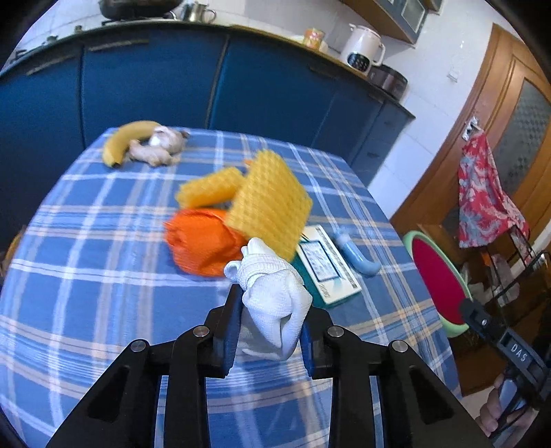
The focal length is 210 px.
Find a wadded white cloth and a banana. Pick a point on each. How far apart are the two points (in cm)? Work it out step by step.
Wadded white cloth: at (276, 297), depth: about 8.7 cm
Banana: at (115, 146), depth: about 22.7 cm
Gap in the image plane: about 27.3 cm
Depth gap = 22.7 - 8.7 = 14.0 cm
Distance = sqrt(gap in the image plane^2 + depth gap^2) = sqrt(27.3^2 + 14.0^2) = 30.7 cm
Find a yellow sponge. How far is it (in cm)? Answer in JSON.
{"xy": [270, 207], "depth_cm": 16.7}
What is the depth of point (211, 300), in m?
0.165
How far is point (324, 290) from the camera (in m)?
0.181
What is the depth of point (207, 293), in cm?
16.9
